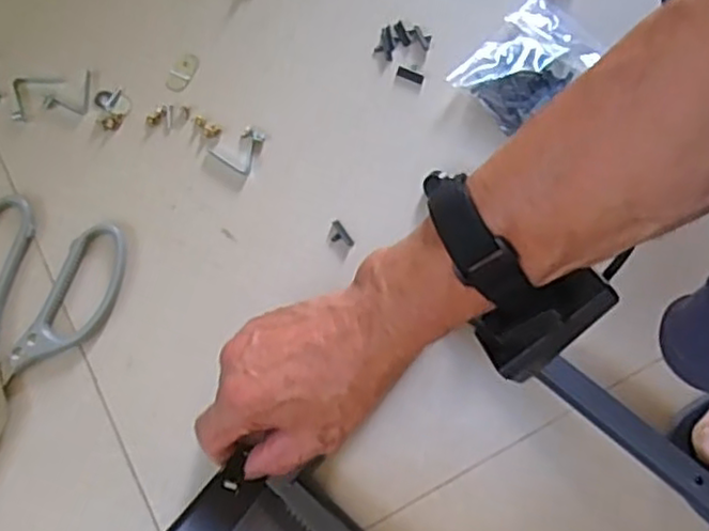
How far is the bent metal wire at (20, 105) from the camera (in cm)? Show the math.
Opposite edges: (11, 83), (65, 83)
True size ≈ 3.8 cm
Size in the image = 65 − 11 = 54 px
Focal length ≈ 710 px
Distance from the camera = focal length × true size / size in the image = 710 × 3.8 / 54 = 50.0 cm
